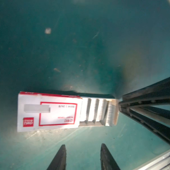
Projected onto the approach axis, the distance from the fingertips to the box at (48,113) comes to 0.024 metres.
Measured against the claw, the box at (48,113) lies left.
